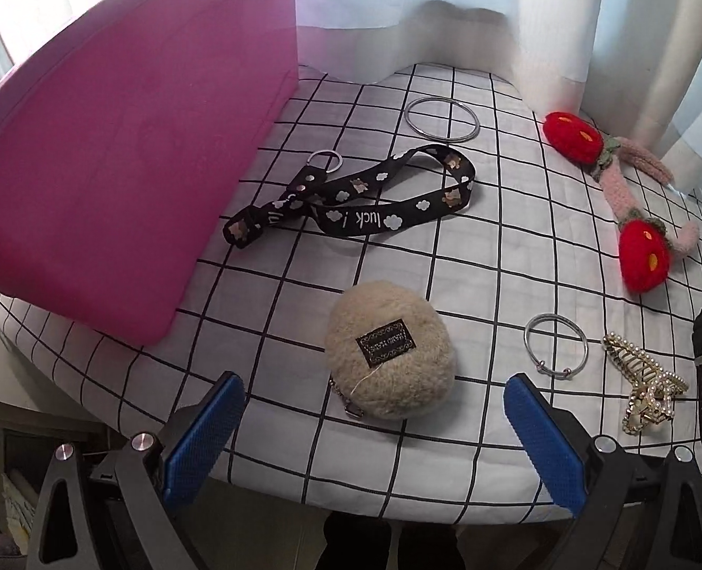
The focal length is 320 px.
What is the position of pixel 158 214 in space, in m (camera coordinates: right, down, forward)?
(-0.111, -0.039, 0.158)

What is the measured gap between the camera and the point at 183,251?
0.196 metres

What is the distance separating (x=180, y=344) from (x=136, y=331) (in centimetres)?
3.5

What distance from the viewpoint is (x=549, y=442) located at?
0.070 metres

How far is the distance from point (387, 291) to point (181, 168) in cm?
14.1

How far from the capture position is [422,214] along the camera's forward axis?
0.223m

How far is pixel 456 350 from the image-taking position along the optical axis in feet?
0.616

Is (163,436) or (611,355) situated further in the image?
(611,355)

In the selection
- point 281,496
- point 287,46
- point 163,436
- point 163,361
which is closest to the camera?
point 163,436

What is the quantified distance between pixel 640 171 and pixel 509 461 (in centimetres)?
35.8

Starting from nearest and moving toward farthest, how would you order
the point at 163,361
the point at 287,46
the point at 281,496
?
1. the point at 281,496
2. the point at 163,361
3. the point at 287,46

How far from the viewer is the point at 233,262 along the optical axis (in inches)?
8.63

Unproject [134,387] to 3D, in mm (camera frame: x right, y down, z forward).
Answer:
(-154, 72, 183)

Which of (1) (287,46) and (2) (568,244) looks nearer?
(2) (568,244)

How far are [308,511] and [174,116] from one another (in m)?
0.961

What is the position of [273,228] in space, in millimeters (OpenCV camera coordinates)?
(-57, -40, 229)

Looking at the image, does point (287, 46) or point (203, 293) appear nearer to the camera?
point (203, 293)

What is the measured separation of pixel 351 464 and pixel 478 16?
440mm

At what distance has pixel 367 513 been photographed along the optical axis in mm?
155

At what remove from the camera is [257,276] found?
21.4 cm

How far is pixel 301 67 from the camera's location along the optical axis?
32.1cm

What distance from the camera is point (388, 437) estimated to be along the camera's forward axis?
170 mm

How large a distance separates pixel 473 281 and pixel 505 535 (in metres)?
0.979
